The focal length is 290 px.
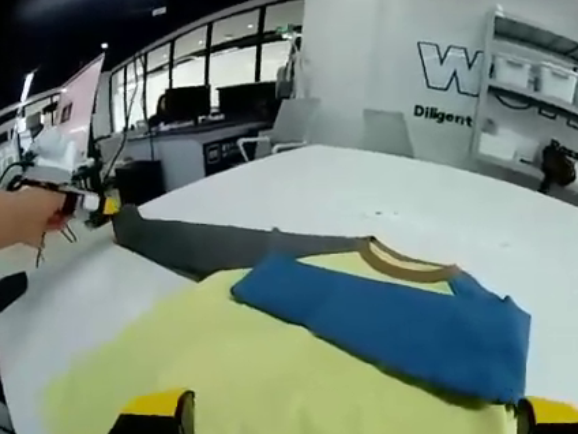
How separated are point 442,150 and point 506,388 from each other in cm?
257.0

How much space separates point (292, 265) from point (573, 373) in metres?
0.333

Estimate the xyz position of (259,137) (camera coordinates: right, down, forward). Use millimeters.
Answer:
(-263, -677, 2377)

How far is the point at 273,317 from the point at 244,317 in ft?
0.091

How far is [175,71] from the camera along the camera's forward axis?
4.403 meters

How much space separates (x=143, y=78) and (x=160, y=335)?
20.659 ft

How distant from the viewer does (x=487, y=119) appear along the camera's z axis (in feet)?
5.720

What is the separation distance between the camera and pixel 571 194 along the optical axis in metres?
1.270

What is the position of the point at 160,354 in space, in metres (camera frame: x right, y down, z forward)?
(-0.121, 0.113, 0.218)

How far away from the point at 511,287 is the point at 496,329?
0.114 m

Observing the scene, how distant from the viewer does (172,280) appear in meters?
0.328

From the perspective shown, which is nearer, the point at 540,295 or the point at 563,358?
the point at 563,358

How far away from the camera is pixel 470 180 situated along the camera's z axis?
742 mm

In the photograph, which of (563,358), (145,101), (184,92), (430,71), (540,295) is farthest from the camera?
(145,101)

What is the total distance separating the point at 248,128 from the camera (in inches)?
95.18

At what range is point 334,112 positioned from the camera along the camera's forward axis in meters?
2.520

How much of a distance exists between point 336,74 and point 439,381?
2655 mm

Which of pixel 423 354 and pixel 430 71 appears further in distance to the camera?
pixel 430 71

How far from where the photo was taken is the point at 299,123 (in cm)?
214.7

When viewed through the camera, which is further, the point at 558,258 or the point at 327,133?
the point at 327,133

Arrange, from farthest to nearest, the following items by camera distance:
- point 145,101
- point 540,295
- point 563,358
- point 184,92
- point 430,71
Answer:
1. point 145,101
2. point 184,92
3. point 430,71
4. point 540,295
5. point 563,358

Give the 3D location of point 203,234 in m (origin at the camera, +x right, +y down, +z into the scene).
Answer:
(-0.131, 0.022, 0.429)

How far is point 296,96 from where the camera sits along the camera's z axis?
2.439 metres
